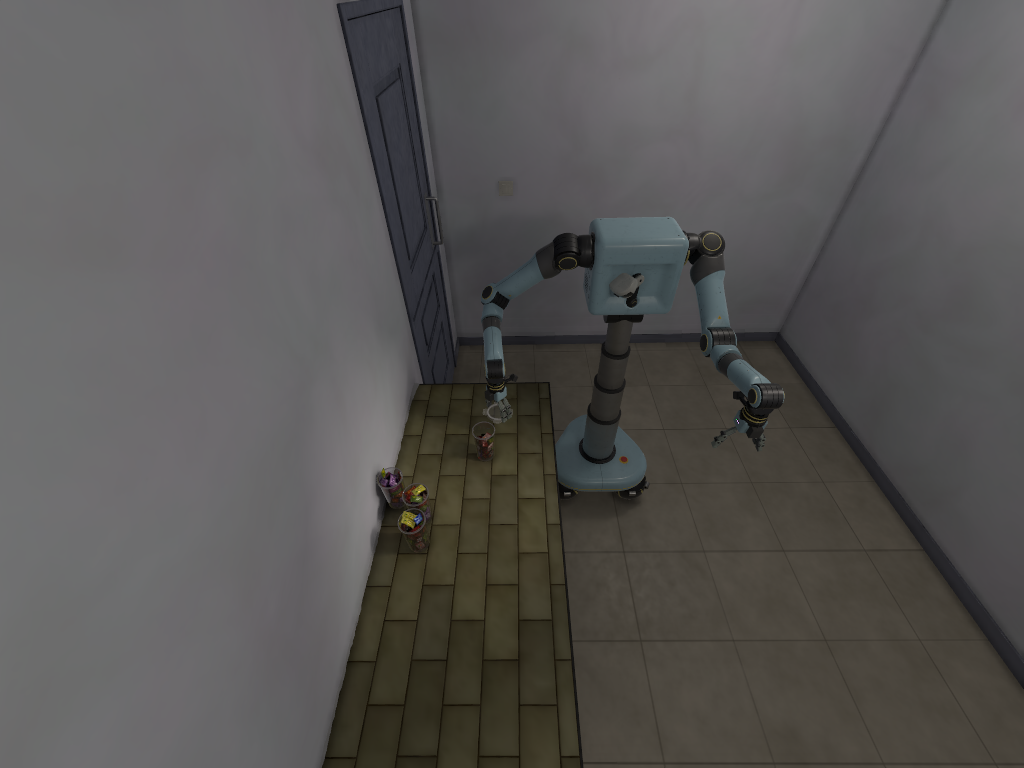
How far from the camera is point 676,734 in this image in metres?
1.635

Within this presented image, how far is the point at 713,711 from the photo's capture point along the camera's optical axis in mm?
1683

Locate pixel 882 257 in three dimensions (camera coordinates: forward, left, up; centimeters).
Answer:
(235.9, -204.7, 69.9)

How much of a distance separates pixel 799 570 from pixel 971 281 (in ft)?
4.973

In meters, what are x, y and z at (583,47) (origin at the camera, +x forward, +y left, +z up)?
(2.110, -0.353, 1.663)

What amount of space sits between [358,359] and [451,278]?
1.828 m

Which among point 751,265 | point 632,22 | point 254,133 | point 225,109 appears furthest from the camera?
point 751,265

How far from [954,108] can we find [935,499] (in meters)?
1.830

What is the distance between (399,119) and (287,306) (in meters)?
1.295

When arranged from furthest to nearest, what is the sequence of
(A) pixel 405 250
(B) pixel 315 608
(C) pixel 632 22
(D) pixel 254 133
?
(C) pixel 632 22 > (A) pixel 405 250 > (B) pixel 315 608 > (D) pixel 254 133

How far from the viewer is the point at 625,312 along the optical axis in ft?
5.168

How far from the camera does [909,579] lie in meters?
2.027

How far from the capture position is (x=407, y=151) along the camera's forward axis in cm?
191.1

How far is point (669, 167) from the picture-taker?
8.168 ft

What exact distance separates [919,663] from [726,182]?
8.281 feet

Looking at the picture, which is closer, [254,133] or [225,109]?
[225,109]

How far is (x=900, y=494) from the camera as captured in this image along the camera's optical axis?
2.265 metres

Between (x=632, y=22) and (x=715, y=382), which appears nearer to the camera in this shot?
(x=632, y=22)

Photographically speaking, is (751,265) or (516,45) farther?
(751,265)

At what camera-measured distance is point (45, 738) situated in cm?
43.4

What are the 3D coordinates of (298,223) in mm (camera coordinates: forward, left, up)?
(949, 475, 357)

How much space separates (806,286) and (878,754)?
2584mm

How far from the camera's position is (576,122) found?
7.656 ft
